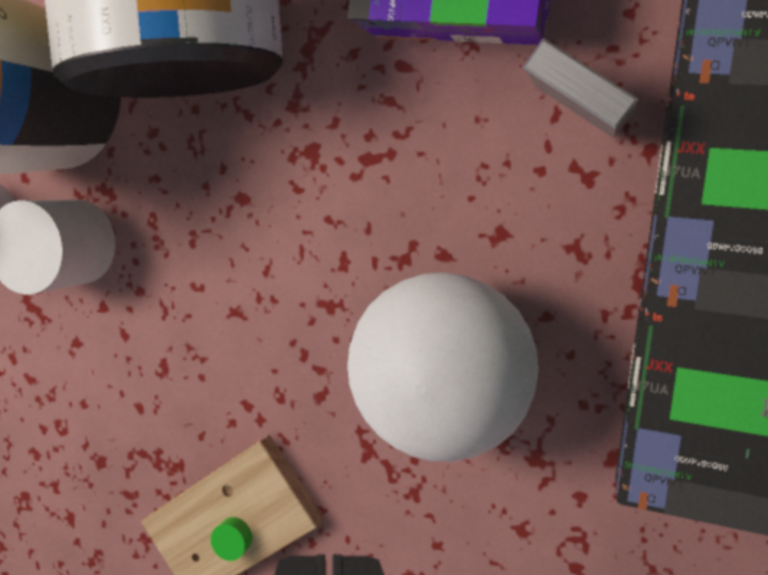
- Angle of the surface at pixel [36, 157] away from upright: 3°
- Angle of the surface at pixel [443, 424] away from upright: 66°
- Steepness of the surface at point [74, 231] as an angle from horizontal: 90°
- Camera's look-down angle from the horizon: 73°
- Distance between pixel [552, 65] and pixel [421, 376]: 0.10 m
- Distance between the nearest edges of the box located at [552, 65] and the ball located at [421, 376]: 0.06 m
